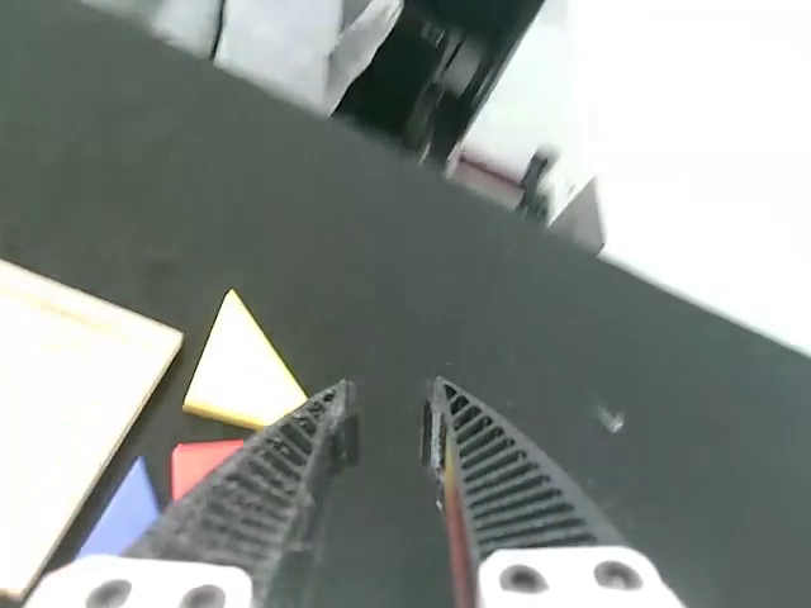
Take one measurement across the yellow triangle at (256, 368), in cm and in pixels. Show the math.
True span: about 4.9 cm
Edges: (204, 348), (298, 385)
Span in pixels = sqrt((298 - 204)^2 + (385 - 348)^2) = 101 px
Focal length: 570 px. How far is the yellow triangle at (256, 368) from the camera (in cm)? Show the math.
Depth = focal length * true span / span in pixels = 570 * 4.9 / 101 = 27.7 cm
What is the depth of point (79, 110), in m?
0.345
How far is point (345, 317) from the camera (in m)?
0.324
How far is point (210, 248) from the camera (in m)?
0.318
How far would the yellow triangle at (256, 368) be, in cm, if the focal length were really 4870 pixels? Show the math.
Depth = focal length * true span / span in pixels = 4870 * 4.9 / 101 = 236.3 cm
